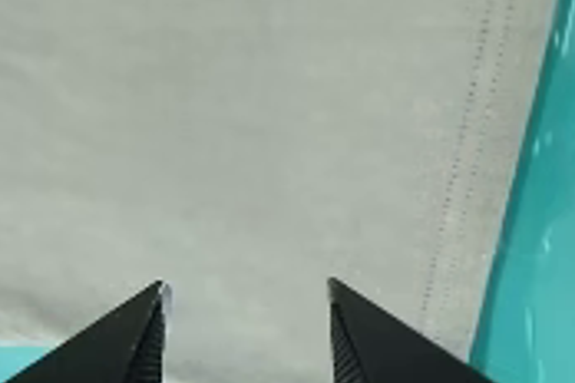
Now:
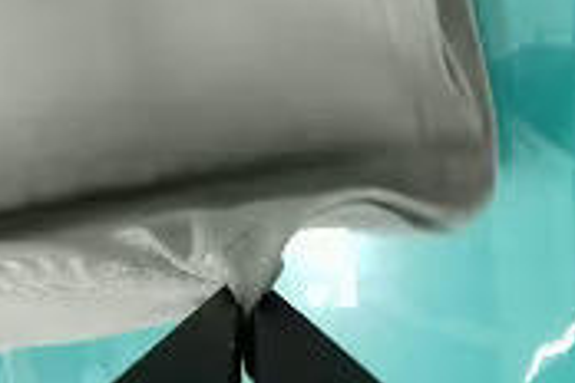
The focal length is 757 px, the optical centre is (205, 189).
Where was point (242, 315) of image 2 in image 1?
on the gripper
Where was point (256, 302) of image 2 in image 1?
on the gripper
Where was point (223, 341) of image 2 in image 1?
on the gripper
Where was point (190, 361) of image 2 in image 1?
on the gripper
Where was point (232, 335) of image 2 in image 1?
on the gripper
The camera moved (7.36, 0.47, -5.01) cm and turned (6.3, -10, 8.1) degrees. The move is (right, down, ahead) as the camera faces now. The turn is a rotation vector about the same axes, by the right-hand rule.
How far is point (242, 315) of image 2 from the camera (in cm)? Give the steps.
In image 1: it moves with the camera, so can't triangulate
Depth ~ 14.7 cm
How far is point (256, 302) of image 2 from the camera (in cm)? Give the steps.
In image 1: it moves with the camera, so can't triangulate
Depth ~ 15.4 cm
